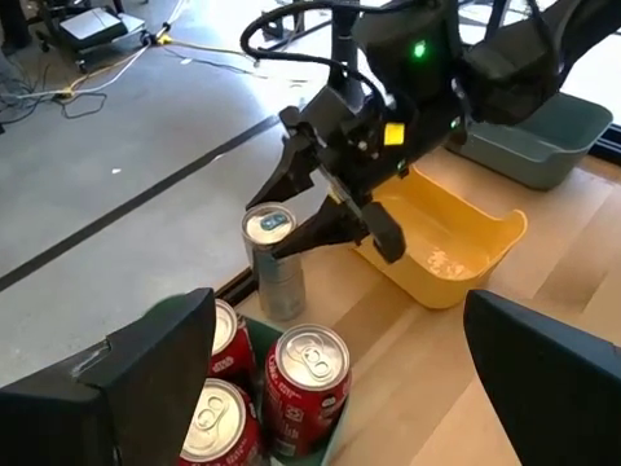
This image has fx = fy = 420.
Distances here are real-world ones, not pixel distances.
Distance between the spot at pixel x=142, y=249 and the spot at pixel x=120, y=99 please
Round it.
Close to 51 inches.
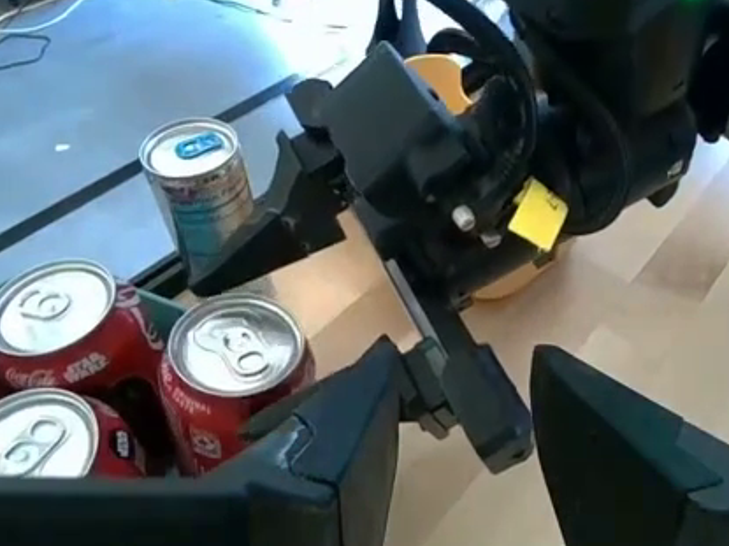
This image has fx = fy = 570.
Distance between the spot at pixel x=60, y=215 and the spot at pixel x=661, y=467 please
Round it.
Close to 75 inches.
